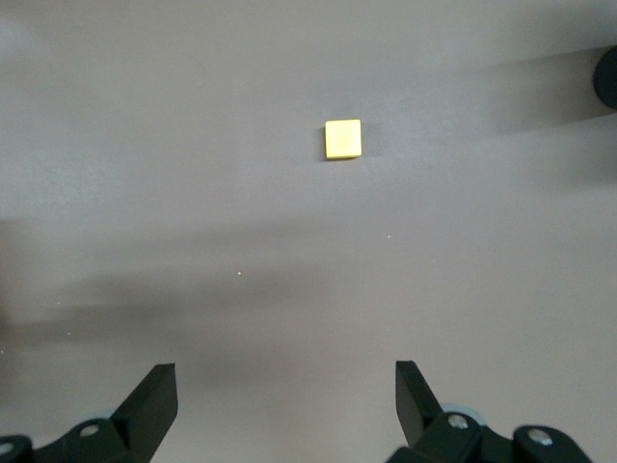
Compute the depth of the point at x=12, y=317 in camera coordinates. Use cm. About 61.9 centimetres.
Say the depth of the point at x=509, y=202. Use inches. About 22.1 inches.
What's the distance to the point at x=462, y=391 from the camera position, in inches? About 23.9 inches.
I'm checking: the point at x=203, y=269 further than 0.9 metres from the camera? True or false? False.
